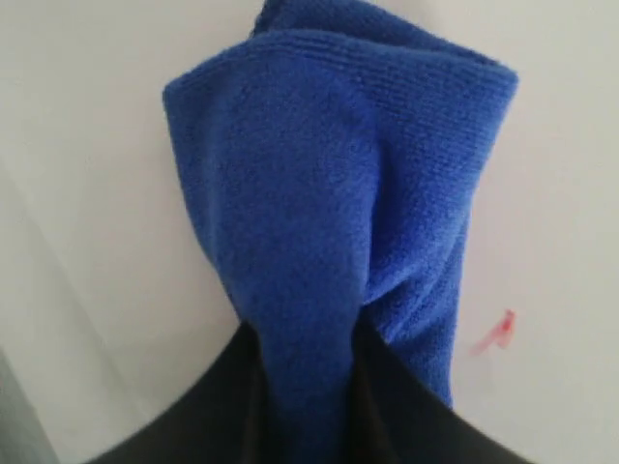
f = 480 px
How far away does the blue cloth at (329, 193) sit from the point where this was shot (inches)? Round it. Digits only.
4

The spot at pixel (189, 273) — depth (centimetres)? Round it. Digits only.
13

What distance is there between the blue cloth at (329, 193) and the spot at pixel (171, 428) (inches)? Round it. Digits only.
2

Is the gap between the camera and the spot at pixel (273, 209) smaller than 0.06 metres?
No

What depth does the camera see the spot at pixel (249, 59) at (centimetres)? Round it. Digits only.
9

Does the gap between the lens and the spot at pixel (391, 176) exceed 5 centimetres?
Yes

